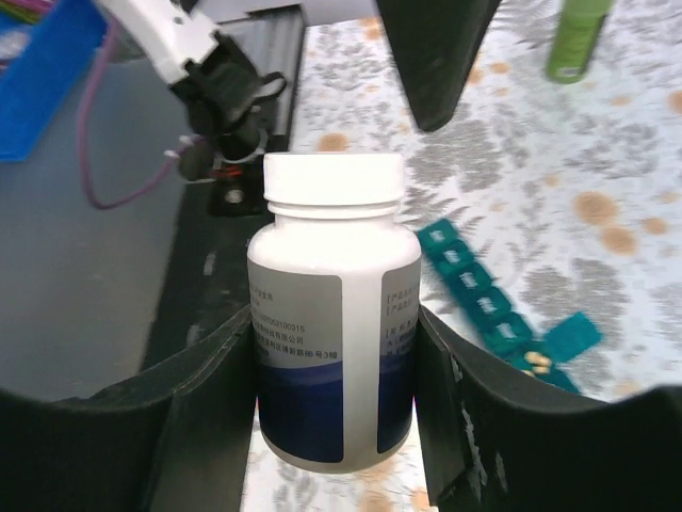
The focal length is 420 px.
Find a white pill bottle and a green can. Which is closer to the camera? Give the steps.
White pill bottle: at (336, 320), depth ≈ 10.4 cm
Green can: at (575, 37), depth ≈ 45.5 cm
Compare the depths: 10.4 < 45.5
Closer to the camera: white pill bottle
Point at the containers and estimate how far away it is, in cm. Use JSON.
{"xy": [485, 299], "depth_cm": 37.2}
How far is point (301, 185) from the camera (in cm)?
10.2
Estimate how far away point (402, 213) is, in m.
0.46
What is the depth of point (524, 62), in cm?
53.5
